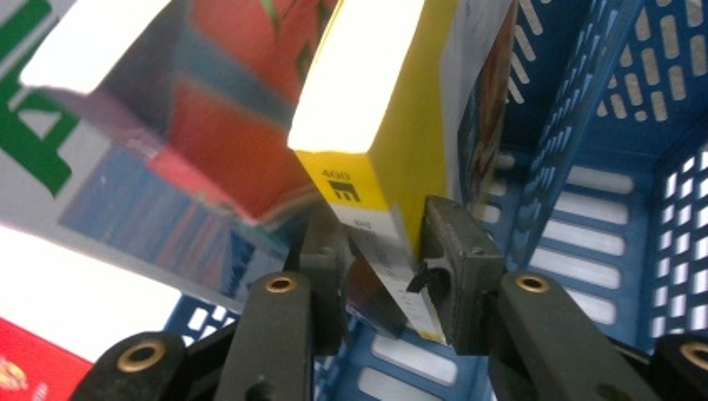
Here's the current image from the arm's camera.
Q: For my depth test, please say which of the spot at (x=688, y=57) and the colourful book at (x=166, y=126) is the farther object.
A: The spot at (x=688, y=57) is the farther one.
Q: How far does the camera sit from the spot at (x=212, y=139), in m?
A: 0.060 metres.
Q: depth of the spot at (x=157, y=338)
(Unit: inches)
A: It's 2.3 inches away.
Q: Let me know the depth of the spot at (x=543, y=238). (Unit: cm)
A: It's roughly 25.7 centimetres from the lens.
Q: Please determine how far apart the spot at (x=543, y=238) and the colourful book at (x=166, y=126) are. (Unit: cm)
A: Close to 26.4 centimetres.
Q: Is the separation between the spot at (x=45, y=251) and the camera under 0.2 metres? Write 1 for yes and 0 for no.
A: 0
